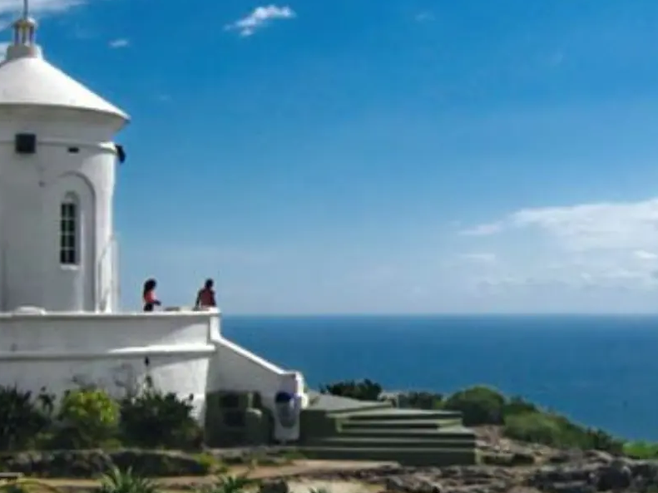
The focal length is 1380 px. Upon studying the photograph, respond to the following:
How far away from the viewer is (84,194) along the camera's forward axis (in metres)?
28.9

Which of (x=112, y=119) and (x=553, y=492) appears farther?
(x=112, y=119)

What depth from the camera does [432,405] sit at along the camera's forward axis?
3414 cm

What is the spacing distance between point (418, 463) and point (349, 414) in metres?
2.36

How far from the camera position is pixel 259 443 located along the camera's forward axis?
2655 cm

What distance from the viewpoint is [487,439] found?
97.7 feet

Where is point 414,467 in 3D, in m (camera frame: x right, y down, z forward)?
(1.55, 4.00, 24.78)

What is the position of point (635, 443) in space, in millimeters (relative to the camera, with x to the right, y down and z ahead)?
(8246, 5314, 36712)

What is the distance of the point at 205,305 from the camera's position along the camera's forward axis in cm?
2995

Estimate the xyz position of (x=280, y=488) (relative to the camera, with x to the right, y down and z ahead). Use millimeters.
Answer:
(-732, 3676, 20925)

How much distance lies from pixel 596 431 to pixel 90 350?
565 inches

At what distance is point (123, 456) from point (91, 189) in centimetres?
719

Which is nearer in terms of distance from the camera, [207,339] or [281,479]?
[281,479]

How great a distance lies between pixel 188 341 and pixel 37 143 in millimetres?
5041

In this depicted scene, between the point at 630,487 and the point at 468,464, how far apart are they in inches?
118

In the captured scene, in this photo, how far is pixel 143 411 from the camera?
2532 centimetres

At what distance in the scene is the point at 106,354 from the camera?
2613cm

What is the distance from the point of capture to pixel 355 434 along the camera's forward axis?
26419 millimetres

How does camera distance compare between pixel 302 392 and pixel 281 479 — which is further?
pixel 302 392

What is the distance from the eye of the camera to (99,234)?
95.9ft

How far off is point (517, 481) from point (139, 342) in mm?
7716
